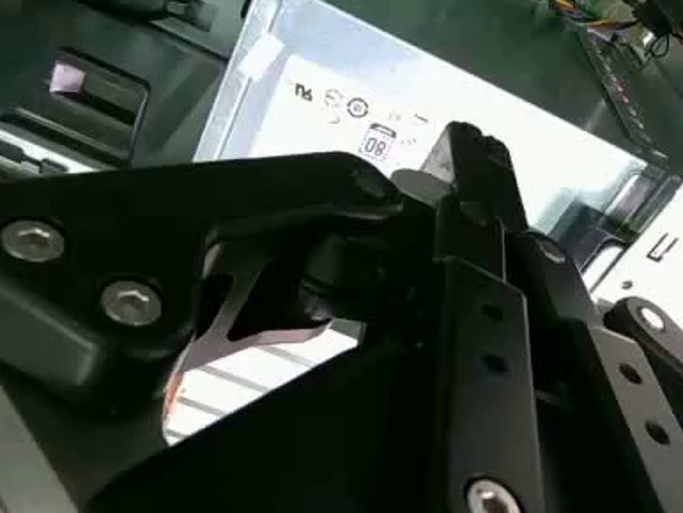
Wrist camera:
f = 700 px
lens-to-point (342, 294) distance: 11.4 centimeters
depth to point (586, 170): 21.6 centimeters
point (351, 15) distance from lens: 19.9 centimeters
